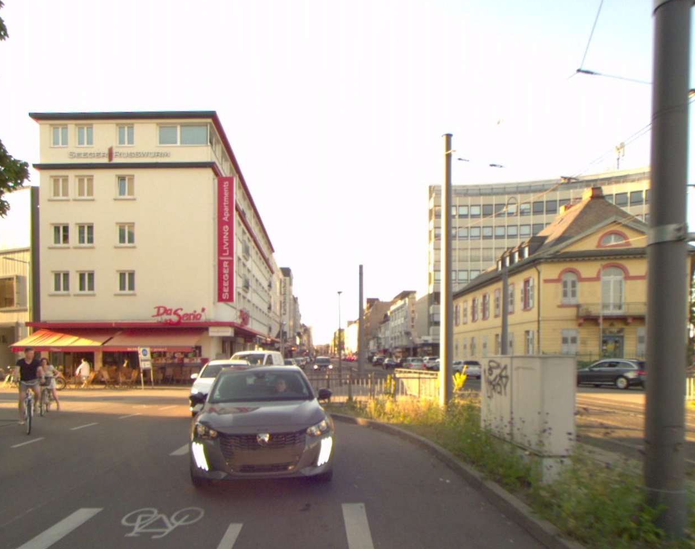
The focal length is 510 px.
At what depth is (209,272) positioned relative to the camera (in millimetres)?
30008

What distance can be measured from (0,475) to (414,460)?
248 inches

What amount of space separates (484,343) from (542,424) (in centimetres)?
4885

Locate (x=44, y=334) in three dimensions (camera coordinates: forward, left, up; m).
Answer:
(27.71, 17.37, -3.41)

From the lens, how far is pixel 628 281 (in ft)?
125

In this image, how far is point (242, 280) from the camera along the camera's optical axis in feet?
136

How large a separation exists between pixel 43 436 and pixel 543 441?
1027 centimetres

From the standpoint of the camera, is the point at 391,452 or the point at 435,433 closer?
the point at 391,452

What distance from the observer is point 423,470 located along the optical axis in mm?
6924

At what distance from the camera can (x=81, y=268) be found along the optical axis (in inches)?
1166

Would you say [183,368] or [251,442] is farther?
[183,368]

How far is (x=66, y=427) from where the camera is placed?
453 inches

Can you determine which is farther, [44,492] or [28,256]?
[28,256]

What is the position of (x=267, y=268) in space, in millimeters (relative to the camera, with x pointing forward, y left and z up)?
(63348, 10085, 452)

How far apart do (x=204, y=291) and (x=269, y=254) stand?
33910 millimetres

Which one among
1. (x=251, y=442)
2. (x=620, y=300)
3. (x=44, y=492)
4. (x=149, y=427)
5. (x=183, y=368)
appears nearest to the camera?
(x=251, y=442)

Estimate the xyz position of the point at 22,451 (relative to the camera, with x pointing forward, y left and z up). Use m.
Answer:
(8.60, 6.06, -3.24)

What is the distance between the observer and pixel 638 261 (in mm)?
38272

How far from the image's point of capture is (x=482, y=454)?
6319 millimetres

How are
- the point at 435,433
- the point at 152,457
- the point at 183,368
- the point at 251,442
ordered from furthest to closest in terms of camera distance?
the point at 183,368 → the point at 435,433 → the point at 152,457 → the point at 251,442

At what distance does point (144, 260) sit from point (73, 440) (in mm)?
21402

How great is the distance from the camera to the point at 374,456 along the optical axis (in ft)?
26.3

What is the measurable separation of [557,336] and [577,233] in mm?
8265
